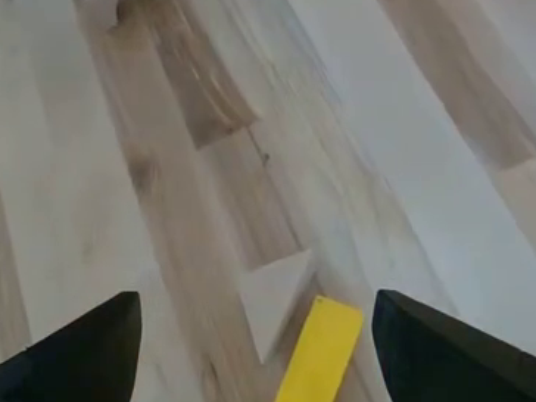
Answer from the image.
[request] Determine whether the yellow oblong block near (311, 380) is within 74 mm of the end-effector fingertips.
[reply] No.
[request] Which side would I find the wooden wedge near (274, 301) on relative to my fingers, left or right? Tell me briefly.
[reply] Easy: right.
[request] how far forward along the approach axis is the wooden wedge near (274, 301) relative to the finger tips
Use millimeters. Tell me briefly.
[reply] About 100 mm.
